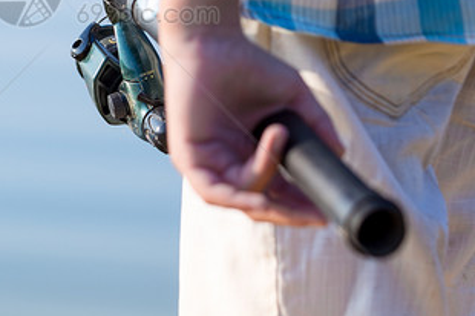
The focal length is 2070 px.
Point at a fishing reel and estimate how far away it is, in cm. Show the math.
Pixel: (123, 79)
Opposite edges: (94, 23), (163, 151)
Size in the image = sqrt((163 - 94)^2 + (151 - 23)^2) = 145 px
Physical size: about 8.5 cm
Depth = focal length * physical size / size in the image = 2070 * 8.5 / 145 = 121.3 cm
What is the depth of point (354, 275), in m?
0.93
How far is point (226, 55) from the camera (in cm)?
84.6
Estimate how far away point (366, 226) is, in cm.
78.7
